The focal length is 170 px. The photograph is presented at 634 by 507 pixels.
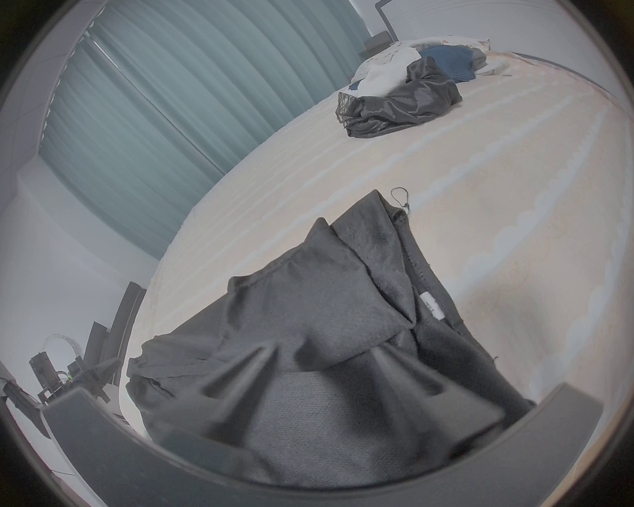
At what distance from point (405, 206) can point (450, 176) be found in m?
0.056

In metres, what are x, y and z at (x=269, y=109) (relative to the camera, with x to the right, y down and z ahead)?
(-0.370, -1.108, 1.080)

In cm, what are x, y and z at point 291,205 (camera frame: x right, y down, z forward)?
(-3.8, -7.1, 25.3)

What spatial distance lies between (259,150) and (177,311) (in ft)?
2.977

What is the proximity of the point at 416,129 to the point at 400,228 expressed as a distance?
189mm

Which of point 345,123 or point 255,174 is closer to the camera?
point 345,123

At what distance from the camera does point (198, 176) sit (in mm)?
1308

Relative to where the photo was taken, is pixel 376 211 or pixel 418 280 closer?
pixel 418 280

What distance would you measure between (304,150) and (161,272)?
94.4 cm

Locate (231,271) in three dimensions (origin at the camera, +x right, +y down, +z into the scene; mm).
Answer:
(-129, 28, 248)

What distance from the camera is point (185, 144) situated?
3.568ft

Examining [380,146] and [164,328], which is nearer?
[380,146]

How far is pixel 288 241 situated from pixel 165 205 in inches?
77.82

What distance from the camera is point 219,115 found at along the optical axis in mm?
1015

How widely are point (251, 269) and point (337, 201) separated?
139mm

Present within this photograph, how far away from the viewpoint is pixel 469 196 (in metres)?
0.110

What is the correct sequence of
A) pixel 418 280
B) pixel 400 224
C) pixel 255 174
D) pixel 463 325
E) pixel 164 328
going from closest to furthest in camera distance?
pixel 463 325 < pixel 418 280 < pixel 400 224 < pixel 164 328 < pixel 255 174

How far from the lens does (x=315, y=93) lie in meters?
1.052

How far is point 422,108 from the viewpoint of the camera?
18.1cm

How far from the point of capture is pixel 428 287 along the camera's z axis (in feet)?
0.316

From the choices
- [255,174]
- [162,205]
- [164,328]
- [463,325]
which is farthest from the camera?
[162,205]

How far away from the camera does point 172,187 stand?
1297 mm

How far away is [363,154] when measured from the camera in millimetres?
227
